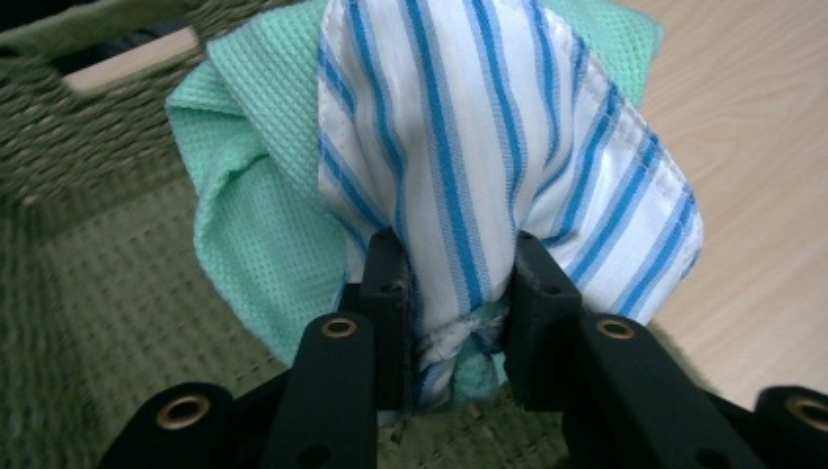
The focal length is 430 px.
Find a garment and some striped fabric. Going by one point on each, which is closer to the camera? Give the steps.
Garment: pixel (272, 235), depth ≈ 13.1 cm
Striped fabric: pixel (487, 141), depth ≈ 8.4 cm
Compare the depths: 8.4 < 13.1
Closer: striped fabric
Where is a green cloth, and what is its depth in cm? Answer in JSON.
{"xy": [243, 102], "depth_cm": 11.3}
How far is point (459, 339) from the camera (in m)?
0.088
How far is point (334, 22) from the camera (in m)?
0.098
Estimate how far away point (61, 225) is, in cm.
30.3
